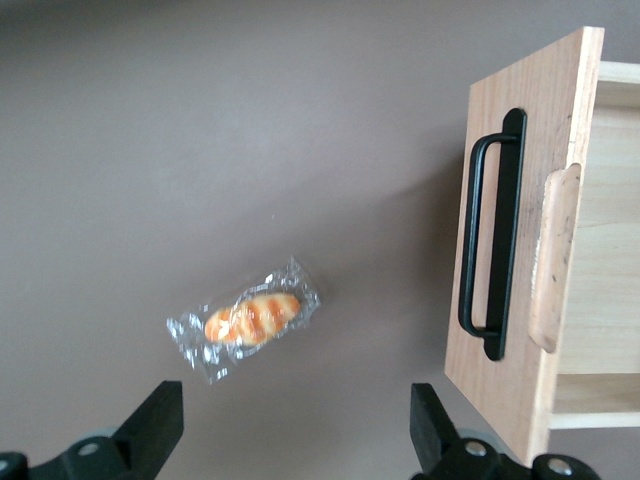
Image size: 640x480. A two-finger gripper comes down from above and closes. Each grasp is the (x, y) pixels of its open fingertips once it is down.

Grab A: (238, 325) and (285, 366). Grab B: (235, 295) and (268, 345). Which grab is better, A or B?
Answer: B

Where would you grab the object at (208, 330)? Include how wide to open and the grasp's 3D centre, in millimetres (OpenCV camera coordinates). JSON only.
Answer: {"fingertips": [[212, 307], [265, 345]], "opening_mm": 88, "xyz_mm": [-111, 110, 520]}

